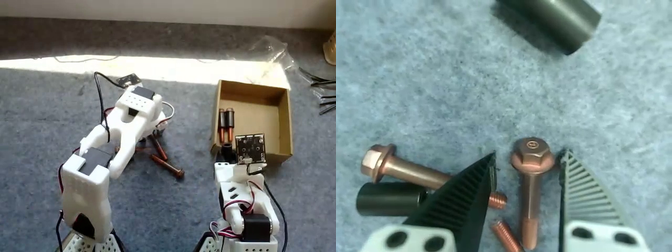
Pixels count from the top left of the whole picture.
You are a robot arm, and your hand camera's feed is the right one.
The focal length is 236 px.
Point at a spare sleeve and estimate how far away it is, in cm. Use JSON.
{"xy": [386, 198], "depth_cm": 11.9}
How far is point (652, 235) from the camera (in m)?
0.14
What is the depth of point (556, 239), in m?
0.14
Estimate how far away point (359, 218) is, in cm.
14.1
